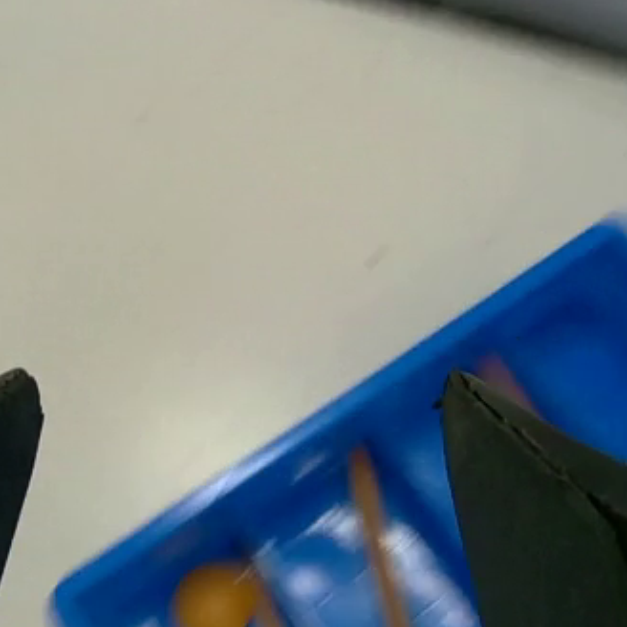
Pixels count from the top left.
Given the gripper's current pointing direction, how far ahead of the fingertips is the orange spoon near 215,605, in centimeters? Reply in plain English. Only counting the approach direction, the orange spoon near 215,605 is forward of the fingertip plane by 4.3 cm.
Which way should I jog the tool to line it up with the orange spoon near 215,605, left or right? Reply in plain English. The side of the gripper that the orange spoon near 215,605 is on is the left.
